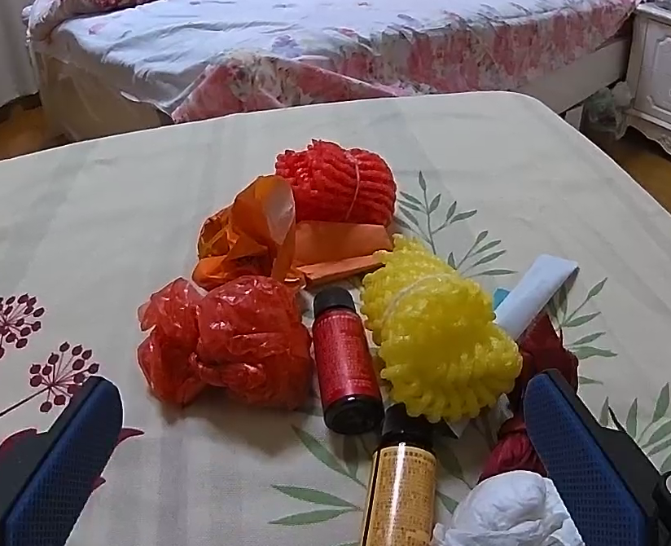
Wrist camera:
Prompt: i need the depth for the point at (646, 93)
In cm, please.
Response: 152.2

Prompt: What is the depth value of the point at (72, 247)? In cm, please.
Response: 30.4

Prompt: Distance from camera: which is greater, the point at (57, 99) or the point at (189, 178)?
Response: point at (57, 99)

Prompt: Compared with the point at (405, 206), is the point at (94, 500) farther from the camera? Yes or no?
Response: no

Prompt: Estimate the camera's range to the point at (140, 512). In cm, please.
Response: 16.9

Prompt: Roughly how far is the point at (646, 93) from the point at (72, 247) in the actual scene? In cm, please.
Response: 192.5

